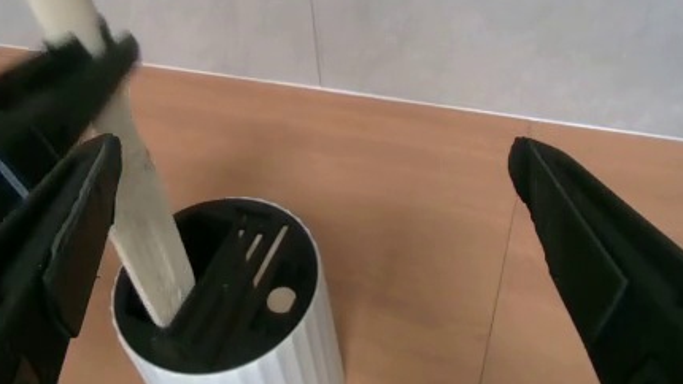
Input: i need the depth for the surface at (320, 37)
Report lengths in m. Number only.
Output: 0.744
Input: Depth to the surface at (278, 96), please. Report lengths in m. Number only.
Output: 0.836
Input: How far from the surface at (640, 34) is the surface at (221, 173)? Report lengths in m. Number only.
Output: 0.534
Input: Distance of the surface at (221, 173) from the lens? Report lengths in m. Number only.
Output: 0.717
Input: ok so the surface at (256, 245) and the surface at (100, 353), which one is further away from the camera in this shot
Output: surface at (100, 353)
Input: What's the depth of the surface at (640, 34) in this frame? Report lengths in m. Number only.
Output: 0.602
